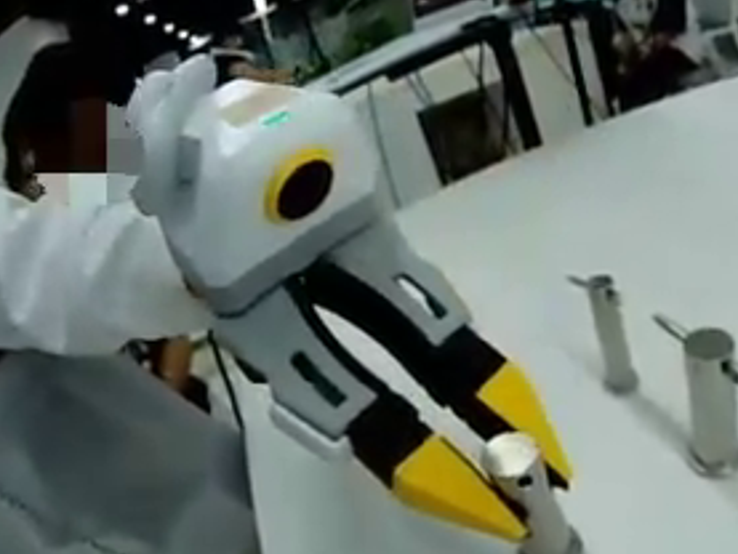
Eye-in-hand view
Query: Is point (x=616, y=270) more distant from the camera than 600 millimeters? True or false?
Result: False.
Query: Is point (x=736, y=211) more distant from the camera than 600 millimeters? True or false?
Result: False.
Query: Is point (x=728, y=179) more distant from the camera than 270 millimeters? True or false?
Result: True.
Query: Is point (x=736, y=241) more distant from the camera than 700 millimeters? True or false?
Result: False.
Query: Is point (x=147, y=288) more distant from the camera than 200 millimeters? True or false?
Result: True.
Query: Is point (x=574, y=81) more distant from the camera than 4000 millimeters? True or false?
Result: False.
